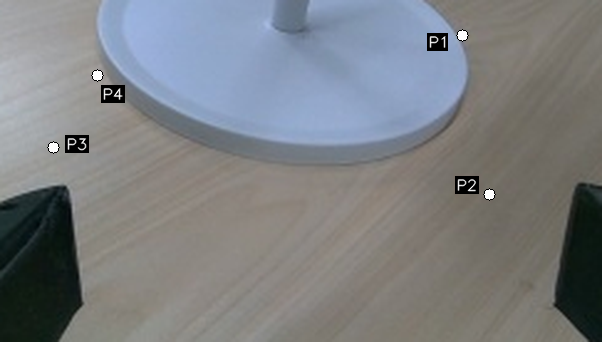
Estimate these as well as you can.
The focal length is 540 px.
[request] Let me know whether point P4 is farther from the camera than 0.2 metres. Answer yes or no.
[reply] yes
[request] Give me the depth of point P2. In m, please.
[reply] About 0.253 metres from the camera.
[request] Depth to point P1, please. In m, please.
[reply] Its depth is about 0.358 metres.
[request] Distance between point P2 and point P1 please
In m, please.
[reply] Close to 0.145 metres.
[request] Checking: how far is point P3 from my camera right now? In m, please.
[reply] Depth: 0.223 metres.
